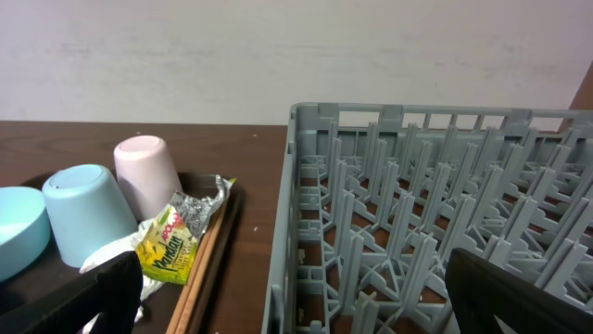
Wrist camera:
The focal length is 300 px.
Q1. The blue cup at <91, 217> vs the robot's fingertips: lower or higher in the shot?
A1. The blue cup at <91, 217> is higher in the shot.

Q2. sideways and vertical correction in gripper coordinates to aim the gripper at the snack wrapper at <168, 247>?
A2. The alignment correction needed for the snack wrapper at <168, 247> in gripper coordinates is 0.126 metres to the left and 0.127 metres down.

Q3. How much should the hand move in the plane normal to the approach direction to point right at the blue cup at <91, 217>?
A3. To line the gripper up with the blue cup at <91, 217> in its own frame, it should move 0.192 metres to the left and 0.090 metres down.

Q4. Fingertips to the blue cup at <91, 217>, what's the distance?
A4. My estimate: 0.267 metres.

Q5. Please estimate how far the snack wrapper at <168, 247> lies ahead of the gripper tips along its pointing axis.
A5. 0.165 metres.

